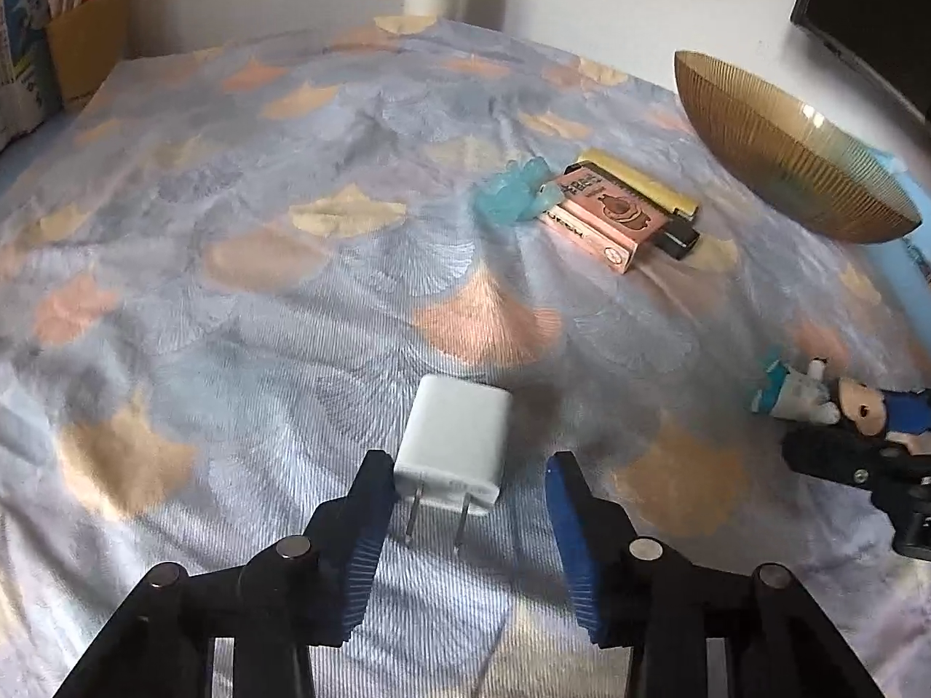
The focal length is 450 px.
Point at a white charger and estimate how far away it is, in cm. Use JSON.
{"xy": [448, 465], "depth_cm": 10.5}
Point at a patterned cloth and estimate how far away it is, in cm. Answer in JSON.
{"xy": [169, 350], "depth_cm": 13.7}
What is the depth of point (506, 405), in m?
0.119
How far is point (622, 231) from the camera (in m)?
0.183
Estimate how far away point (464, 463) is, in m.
0.105
